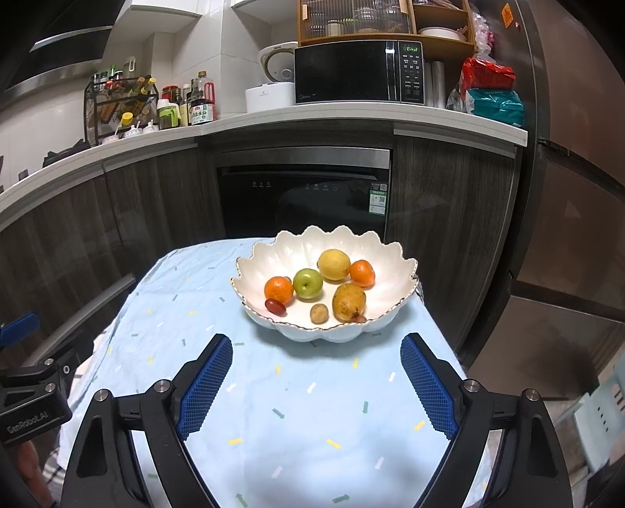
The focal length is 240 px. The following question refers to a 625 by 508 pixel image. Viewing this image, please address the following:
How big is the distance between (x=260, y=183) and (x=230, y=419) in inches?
26.11

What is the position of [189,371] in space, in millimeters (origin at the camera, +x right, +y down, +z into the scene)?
(-48, 39, 77)

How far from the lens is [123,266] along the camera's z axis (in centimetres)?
54.0

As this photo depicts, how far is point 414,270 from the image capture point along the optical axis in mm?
343

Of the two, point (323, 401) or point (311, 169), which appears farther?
point (311, 169)

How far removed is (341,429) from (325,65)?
3.020ft

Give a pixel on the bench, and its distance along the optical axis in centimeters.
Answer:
[297,410], 22.8 centimeters

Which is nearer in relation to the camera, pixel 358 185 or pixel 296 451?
pixel 296 451

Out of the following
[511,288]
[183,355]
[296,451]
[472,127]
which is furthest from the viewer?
[511,288]

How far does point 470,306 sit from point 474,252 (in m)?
0.18

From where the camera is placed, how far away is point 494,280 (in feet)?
1.79

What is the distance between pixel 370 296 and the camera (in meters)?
0.39

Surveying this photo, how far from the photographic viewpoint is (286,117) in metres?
0.54

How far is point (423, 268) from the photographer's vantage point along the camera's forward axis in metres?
0.63

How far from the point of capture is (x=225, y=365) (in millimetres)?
100

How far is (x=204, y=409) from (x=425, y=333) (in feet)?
1.02

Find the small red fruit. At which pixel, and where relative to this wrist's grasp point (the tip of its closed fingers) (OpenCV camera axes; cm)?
(274, 306), offset (-6.1, 1.7, 21.4)

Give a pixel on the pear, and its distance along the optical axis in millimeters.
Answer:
(349, 302), 326 millimeters

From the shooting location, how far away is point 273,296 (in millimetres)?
355

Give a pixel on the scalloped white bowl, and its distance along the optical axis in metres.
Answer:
[395, 289], 0.367 metres

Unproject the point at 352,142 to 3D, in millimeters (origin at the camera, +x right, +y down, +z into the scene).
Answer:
(92, -318, 540)
